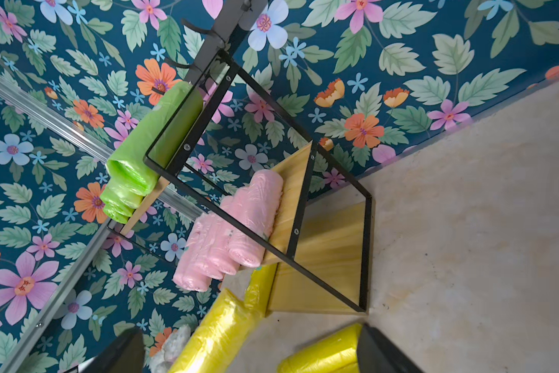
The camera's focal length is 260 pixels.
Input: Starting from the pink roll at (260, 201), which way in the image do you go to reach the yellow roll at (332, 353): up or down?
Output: down
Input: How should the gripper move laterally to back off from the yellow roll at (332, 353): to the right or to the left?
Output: left
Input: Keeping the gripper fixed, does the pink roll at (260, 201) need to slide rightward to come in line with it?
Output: No.
